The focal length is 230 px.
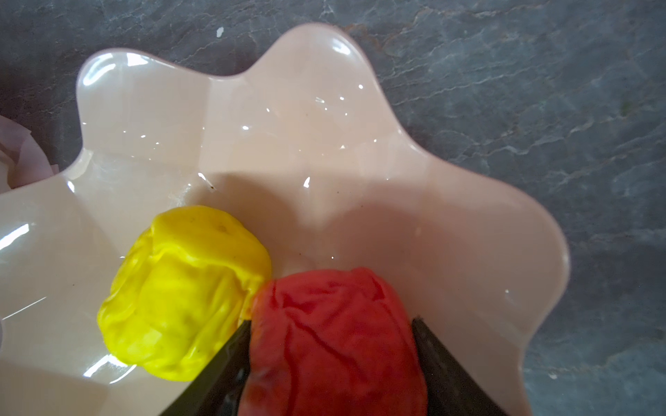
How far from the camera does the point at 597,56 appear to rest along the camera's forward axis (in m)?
0.135

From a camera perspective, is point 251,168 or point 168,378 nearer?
point 168,378

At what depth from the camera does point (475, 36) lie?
0.146 meters

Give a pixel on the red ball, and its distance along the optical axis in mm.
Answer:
[335,360], 67 mm

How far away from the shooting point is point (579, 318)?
0.414 ft

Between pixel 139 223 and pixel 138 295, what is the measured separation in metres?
0.056

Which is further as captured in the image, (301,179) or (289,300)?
(301,179)

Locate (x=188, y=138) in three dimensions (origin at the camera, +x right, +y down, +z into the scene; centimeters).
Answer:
(-7.3, -3.1, 12.2)

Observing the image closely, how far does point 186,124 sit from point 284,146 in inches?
1.94

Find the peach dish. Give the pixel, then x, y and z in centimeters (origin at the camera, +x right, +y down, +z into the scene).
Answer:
[324,144], at (-0.2, -2.6, 11.5)

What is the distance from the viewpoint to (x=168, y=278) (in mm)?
91

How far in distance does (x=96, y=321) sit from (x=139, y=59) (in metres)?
0.130

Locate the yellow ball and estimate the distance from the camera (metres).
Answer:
[184, 291], 0.090 metres

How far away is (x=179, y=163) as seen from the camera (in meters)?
0.128

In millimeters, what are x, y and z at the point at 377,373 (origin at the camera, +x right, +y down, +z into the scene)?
(14, 46, 67)

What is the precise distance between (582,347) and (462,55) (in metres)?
0.168

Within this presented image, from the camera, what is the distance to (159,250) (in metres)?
0.095

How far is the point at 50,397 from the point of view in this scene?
11.6 centimetres

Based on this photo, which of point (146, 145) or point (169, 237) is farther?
point (146, 145)

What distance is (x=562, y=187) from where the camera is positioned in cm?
13.2
